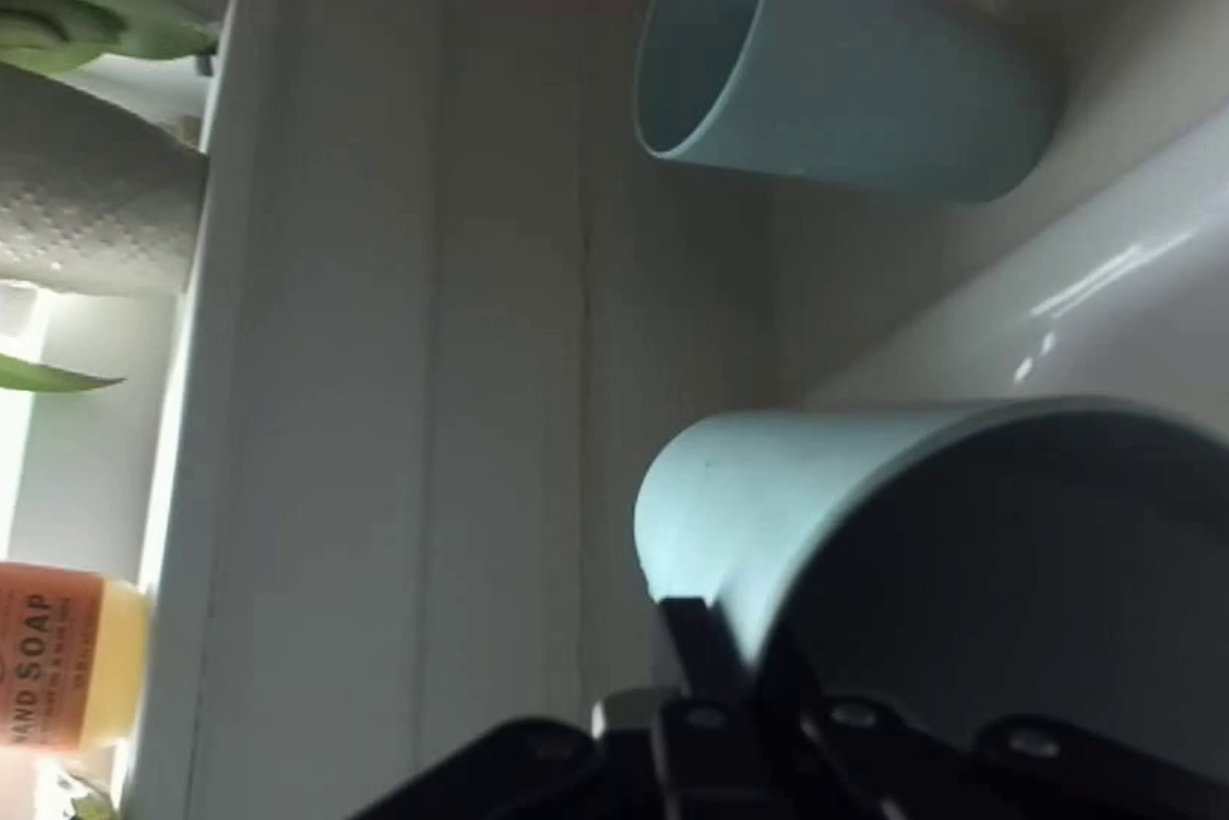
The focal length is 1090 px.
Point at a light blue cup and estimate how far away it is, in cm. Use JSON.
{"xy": [874, 94], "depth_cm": 35.5}
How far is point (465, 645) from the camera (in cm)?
44.7
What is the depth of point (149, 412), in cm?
51.4
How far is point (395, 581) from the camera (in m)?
0.444
